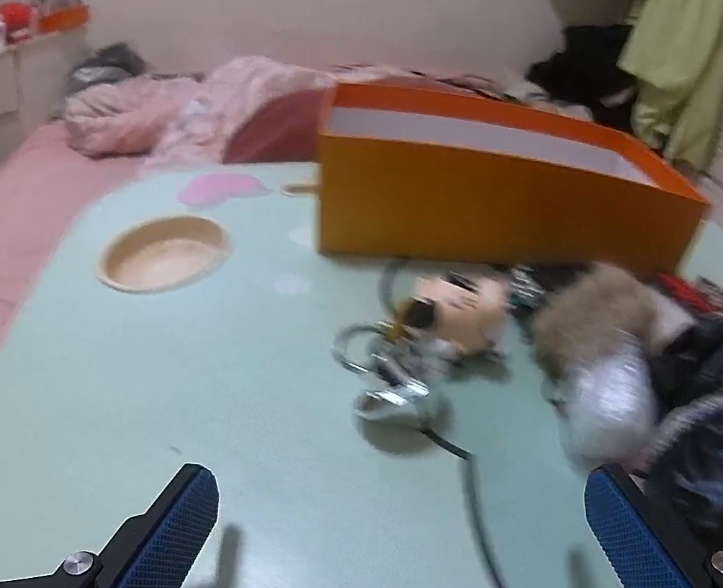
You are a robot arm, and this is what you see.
Operator: Is there an orange box in view? (Y/N)
Robot: Y
Operator: how far apart the point at column 541, row 322 and the point at column 353, row 449
Measure in inches. Tell me briefly.
Robot: approx 3.6 inches
